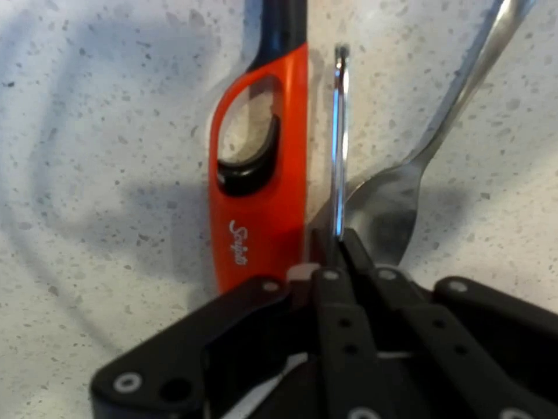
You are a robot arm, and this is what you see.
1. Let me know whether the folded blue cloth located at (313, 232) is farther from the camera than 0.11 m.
not in frame
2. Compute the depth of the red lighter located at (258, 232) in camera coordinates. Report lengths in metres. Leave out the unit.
0.165
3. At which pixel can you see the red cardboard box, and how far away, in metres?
not in this picture
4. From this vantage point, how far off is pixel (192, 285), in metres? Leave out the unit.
0.206
